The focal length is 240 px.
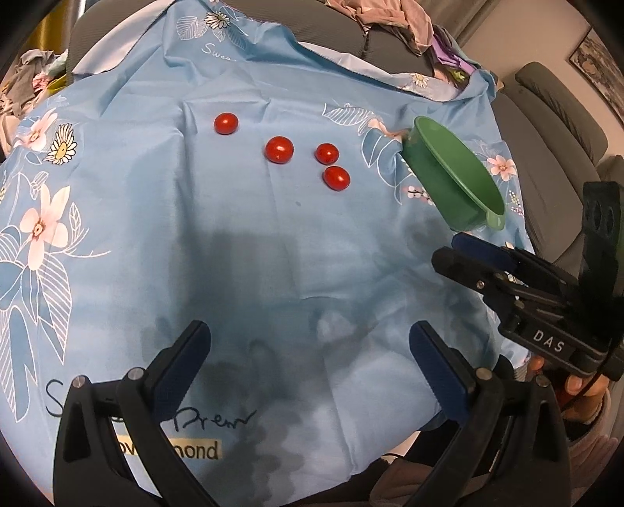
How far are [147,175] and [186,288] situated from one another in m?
0.110

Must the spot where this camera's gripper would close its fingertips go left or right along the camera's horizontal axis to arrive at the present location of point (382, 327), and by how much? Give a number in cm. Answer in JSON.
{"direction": "right", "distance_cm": 5.7}

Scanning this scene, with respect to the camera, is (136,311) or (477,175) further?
(477,175)

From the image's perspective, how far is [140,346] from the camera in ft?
0.391

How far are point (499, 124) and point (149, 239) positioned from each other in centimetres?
102.1

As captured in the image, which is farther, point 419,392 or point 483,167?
point 483,167

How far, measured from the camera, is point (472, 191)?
36.7cm

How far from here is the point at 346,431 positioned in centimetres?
13.8

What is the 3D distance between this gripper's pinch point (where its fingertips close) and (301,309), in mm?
47

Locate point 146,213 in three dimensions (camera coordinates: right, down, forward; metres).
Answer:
(-0.135, -0.034, 0.157)

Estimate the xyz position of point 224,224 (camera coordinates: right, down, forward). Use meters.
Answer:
(-0.074, -0.026, 0.190)

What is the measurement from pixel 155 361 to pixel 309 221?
18.0 cm

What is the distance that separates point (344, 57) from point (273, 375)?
2.160 ft

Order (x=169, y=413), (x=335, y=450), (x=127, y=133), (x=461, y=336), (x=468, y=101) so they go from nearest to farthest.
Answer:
(x=169, y=413) → (x=335, y=450) → (x=127, y=133) → (x=461, y=336) → (x=468, y=101)

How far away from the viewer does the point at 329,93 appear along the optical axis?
38.7 cm

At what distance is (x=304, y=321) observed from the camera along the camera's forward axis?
170 mm

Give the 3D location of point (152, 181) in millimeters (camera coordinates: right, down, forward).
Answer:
(-135, -62, 161)

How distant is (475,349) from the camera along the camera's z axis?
218mm

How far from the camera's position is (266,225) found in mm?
205

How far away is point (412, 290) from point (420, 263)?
3.7 centimetres

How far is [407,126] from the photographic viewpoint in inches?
15.35

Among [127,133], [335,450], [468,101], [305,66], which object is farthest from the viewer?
[468,101]

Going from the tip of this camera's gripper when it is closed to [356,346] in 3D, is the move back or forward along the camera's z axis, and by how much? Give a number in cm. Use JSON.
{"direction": "forward", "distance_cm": 3.6}

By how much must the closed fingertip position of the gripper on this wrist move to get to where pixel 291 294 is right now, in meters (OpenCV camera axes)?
(-0.016, -0.004, 0.052)

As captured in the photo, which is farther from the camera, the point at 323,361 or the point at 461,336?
the point at 461,336

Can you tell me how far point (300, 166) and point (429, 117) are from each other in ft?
1.817

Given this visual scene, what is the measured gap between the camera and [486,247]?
154mm
